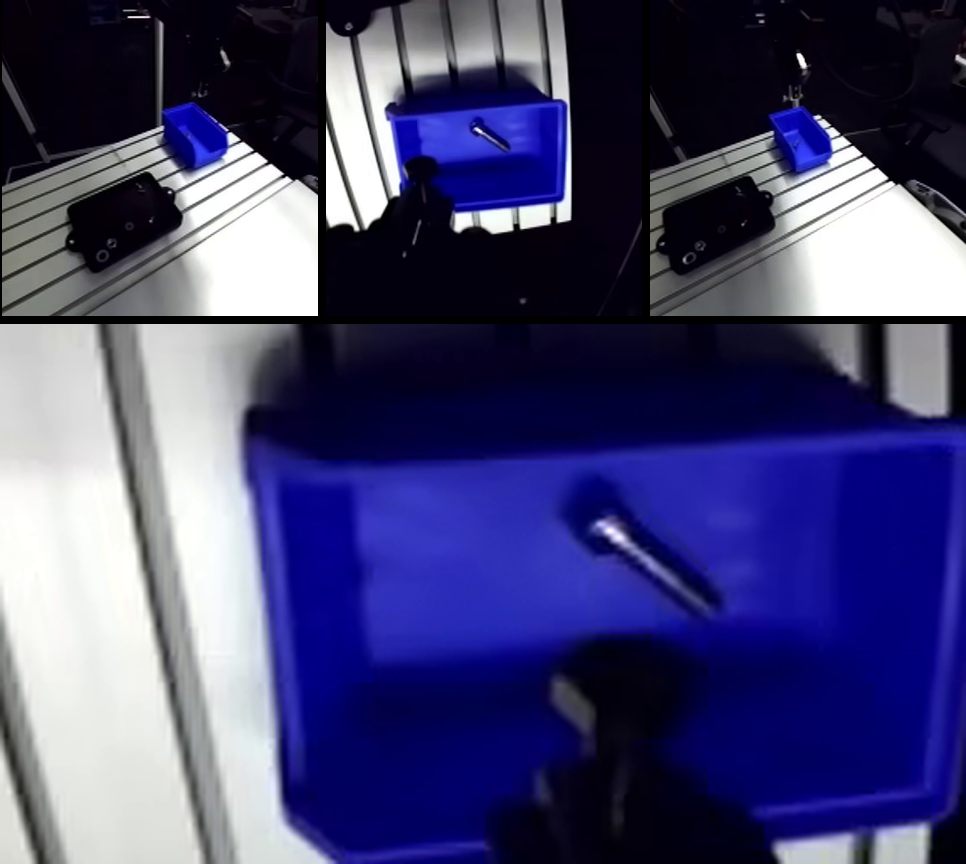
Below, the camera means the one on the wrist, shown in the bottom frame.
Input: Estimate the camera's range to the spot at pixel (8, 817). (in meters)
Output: Roughly 0.366 m
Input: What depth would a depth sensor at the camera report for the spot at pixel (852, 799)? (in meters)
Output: Roughly 0.325 m
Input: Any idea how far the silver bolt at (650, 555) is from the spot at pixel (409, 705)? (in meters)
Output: Roughly 0.077 m
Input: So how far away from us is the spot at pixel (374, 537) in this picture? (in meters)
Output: Roughly 0.352 m
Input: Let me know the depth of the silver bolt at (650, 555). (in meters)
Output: Roughly 0.355 m
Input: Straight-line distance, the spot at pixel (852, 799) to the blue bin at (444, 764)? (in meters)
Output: Roughly 0.105 m
